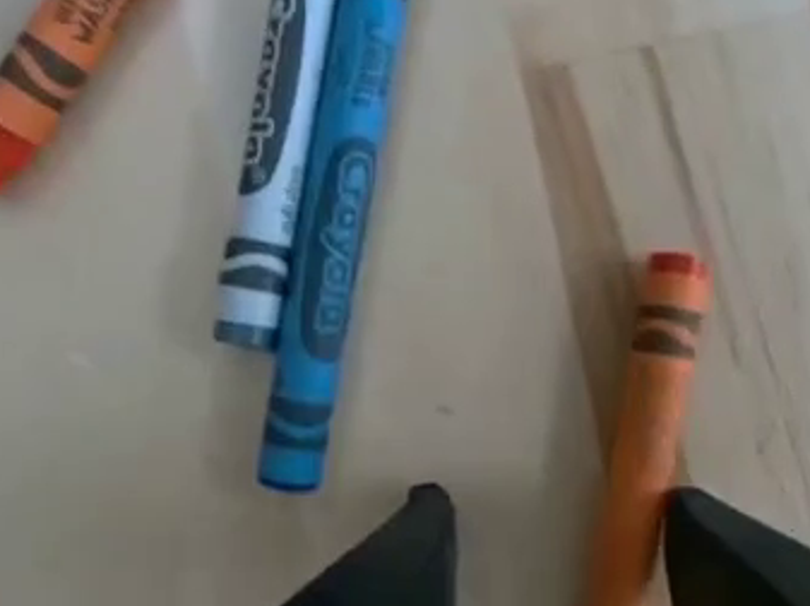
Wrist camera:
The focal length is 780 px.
Q1. If the orange crayon near <63, 42> gets towed away from the middle of the image, which side goes last, right or left?
A1. right

Q2. A bar sliding in from the left side of the image would reach which one last, the blue crayon near <378, 46> or the orange crayon near <63, 42>?
A2. the blue crayon

